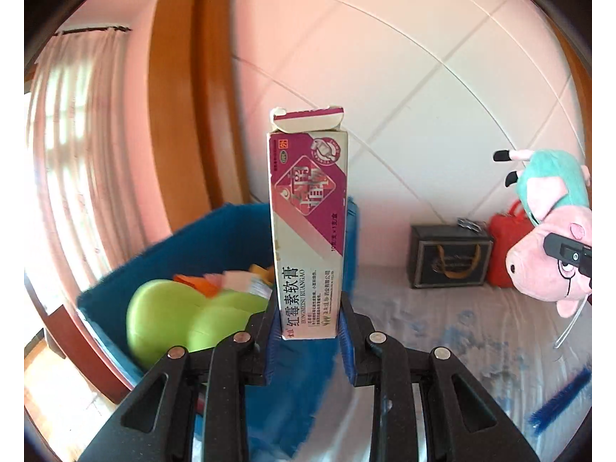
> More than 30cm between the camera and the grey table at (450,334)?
yes
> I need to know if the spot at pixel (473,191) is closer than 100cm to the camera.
yes
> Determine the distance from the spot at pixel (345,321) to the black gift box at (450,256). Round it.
Roughly 60cm.
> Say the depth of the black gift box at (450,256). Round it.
Looks like 54cm.
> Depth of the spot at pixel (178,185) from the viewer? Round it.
Estimated at 72cm.
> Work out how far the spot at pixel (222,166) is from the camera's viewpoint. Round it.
The depth is 67cm.
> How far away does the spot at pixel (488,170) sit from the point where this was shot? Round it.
About 49cm.
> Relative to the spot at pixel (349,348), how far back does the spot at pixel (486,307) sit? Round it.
42cm more distance.
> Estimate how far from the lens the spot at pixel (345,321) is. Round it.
Close to 9cm.
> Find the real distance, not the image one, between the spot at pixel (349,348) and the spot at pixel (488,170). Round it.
roughly 75cm
